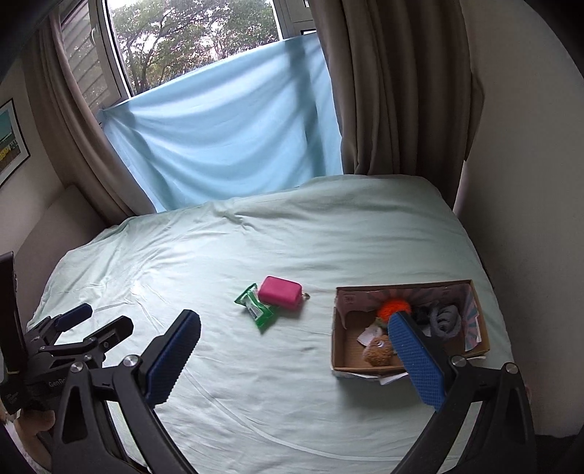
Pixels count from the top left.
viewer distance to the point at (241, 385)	43 cm
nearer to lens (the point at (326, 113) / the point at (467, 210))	the point at (467, 210)
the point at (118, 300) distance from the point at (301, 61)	122 cm
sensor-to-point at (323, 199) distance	75 cm
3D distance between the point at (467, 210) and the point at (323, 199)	64 cm
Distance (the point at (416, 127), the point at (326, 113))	40 cm
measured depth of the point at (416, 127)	68 cm
